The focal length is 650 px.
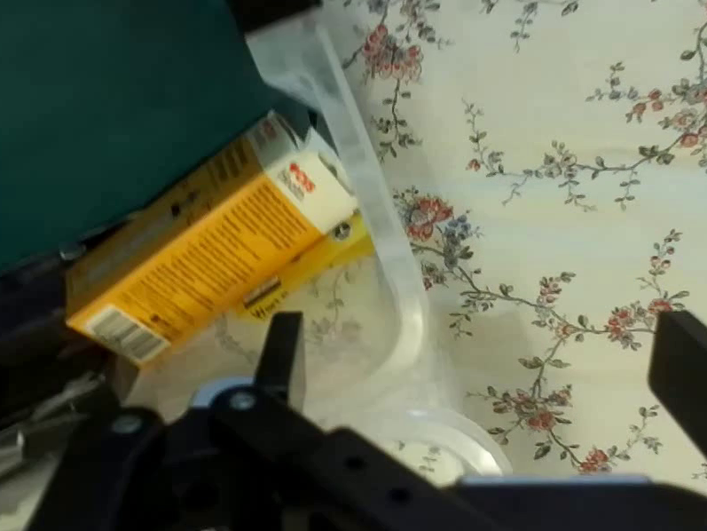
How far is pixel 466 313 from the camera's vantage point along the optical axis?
464 mm

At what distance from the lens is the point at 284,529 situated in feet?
0.326

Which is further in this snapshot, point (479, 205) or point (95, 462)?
point (479, 205)

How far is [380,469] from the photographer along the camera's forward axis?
9.0cm

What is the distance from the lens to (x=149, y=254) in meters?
0.295

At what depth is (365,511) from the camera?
0.082 m

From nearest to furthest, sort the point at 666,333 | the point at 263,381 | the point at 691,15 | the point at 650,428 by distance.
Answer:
the point at 263,381 → the point at 666,333 → the point at 691,15 → the point at 650,428

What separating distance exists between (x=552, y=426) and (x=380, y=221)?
0.195 meters

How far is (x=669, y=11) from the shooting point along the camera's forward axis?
401 mm

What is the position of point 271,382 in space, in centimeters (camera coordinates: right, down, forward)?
(-1.6, 2.2, 12.5)

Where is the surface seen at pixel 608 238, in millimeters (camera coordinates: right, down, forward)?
(171, -18, 434)

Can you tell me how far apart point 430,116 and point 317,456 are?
0.370m

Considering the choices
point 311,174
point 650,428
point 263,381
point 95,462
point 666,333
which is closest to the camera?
point 95,462

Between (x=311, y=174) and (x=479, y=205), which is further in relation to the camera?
(x=479, y=205)

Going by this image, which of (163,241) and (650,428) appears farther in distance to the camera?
(650,428)

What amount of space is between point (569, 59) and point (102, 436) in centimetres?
39.2

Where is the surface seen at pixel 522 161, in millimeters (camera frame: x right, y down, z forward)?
(114, -70, 433)

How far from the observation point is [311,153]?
276 mm

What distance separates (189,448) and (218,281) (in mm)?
207

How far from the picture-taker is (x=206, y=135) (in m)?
0.295

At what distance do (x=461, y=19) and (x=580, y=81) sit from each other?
87mm

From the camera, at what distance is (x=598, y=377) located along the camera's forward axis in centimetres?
46.0

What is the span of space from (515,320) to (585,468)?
0.125 m
